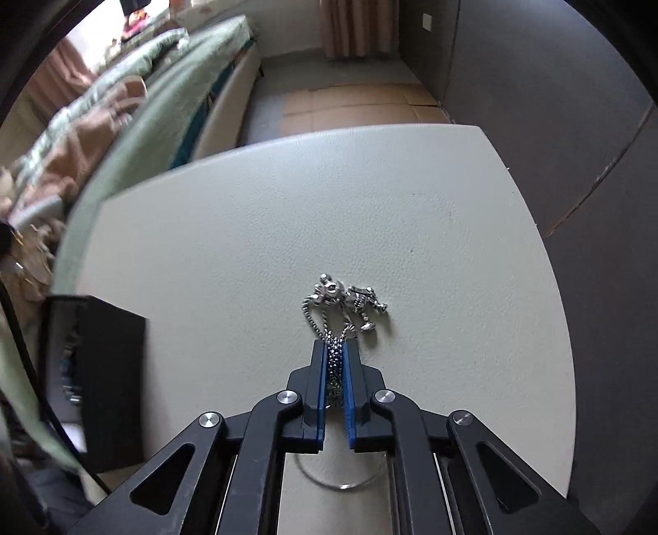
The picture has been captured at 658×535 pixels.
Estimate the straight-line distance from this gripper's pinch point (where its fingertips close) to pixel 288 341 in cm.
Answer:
2.7

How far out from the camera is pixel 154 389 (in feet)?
0.439

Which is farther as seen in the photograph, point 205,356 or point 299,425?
point 205,356

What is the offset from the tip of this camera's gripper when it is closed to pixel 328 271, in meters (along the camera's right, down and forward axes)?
(-0.003, -0.043, 0.019)

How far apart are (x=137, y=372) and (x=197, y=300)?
7.8 cm

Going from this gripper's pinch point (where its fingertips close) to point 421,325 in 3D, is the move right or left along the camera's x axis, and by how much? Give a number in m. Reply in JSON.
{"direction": "right", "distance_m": 0.047}

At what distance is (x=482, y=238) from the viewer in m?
0.142

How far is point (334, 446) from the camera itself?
4.52 inches

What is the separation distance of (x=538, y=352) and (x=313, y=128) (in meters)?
0.980

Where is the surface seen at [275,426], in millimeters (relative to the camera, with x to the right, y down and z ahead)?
(-17, 43, 66)

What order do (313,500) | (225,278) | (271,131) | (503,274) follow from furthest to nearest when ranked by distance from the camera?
(271,131) > (225,278) > (503,274) > (313,500)

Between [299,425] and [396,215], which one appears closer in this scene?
[299,425]

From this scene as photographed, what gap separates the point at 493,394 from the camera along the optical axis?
11.1cm

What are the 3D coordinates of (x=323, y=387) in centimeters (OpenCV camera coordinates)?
(-0.4, 3.7, 8.6)

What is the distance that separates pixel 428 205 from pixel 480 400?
125mm

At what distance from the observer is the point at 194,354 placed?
0.140 meters

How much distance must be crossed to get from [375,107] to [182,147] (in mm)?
791

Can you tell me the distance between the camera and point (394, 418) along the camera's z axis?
0.069 m

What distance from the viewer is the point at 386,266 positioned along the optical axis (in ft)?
0.475

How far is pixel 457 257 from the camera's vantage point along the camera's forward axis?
140mm

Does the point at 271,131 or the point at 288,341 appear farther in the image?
the point at 271,131

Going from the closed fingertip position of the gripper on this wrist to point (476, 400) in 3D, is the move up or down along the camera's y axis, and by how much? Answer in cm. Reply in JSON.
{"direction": "down", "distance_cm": 2.7}

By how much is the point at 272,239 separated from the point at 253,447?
0.128 metres

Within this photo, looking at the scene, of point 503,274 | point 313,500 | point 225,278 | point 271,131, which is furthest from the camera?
point 271,131

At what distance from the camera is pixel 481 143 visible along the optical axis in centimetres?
16.9

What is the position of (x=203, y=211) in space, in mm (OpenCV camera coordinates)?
(-103, -57, 178)

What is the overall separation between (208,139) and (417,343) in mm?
681
